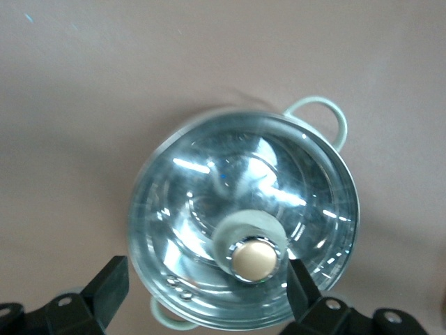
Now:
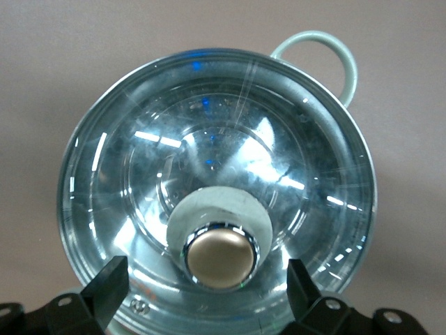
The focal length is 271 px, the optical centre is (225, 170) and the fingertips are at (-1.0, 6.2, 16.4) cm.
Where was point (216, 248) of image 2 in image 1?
[252, 253]
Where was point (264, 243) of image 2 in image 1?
[282, 250]
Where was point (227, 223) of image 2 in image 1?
[257, 236]
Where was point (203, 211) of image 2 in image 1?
[240, 227]
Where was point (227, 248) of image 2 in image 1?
[259, 253]
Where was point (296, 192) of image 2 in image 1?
[298, 208]
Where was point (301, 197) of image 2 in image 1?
[302, 210]
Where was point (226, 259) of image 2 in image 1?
[258, 260]
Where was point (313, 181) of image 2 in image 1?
[312, 198]
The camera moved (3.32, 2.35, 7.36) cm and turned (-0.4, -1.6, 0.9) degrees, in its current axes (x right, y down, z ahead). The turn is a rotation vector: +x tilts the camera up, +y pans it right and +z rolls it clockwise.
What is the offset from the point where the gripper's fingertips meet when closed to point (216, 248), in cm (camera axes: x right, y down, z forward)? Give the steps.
In image 1: (252, 253)
Lens distortion: small
Without the rotation = (252, 253) rotated by (0.4, 1.6, -0.9) degrees = (261, 251)
Parallax in x = 261 - 216 = 45 px
Pixels from centre = 261 - 225 = 36 px
Depth = (focal length * move right - pixels from centre * move ahead) / parallax = (271 * 3.32 - 36 * 7.36) / 45 = (899.72 - 264.96) / 45 = 634.76 / 45 = 14.1 cm
Right of the camera = (x - centre x) * depth / focal length = (216 - 225) * 14.1 / 271 = -0.5 cm
Down from the camera = (y - centre y) * depth / focal length = (248 - 170) * 14.1 / 271 = 4.1 cm
Offset = (right, down, depth) - fingertips = (-0.5, 4.1, 14.1) - (-1.0, 6.2, 16.4) = (0.5, -2.1, -2.3) cm
Between the fingers? no
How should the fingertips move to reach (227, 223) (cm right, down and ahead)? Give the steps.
In image 1: (257, 236)
Lens distortion: small
Without the rotation = (257, 236) rotated by (0.4, 1.6, -0.9) degrees = (266, 234)
Parallax in x = 266 - 227 = 39 px
Pixels from centre = 266 - 225 = 41 px
Depth = (focal length * move right - pixels from centre * move ahead) / parallax = (271 * 3.32 - 41 * 7.36) / 39 = (899.72 - 301.76) / 39 = 597.96 / 39 = 15.3 cm
Right of the camera = (x - centre x) * depth / focal length = (227 - 225) * 15.3 / 271 = 0.1 cm
Down from the camera = (y - centre y) * depth / focal length = (223 - 170) * 15.3 / 271 = 3.0 cm
Offset = (right, down, depth) - fingertips = (0.1, 3.0, 15.3) - (-1.0, 6.2, 16.4) = (1.1, -3.2, -1.1) cm
Between the fingers? no
